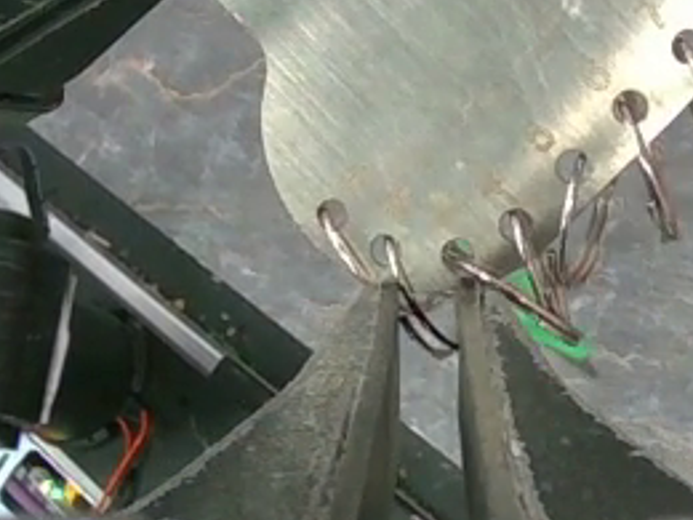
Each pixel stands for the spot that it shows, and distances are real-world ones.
The vector from the spot at pixel [83, 385] to the spot at pixel [54, 401] has a length of 2.5 centimetres.
The vector from the spot at pixel [107, 81] to the spot at pixel [179, 513] has a length of 56.1 centimetres.
The vector from the spot at pixel [89, 244] to the spot at pixel [387, 102] has a length of 45.6 centimetres.
Seen from the camera, the spot at pixel [387, 102] lies at a depth of 15.4 centimetres.
